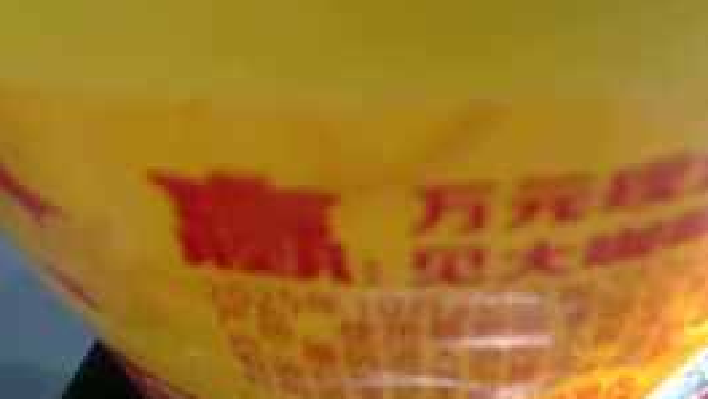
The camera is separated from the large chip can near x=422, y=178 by four centimetres.
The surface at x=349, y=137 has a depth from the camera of four centimetres.
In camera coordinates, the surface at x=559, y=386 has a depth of six centimetres.
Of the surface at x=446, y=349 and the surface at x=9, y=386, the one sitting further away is the surface at x=9, y=386.
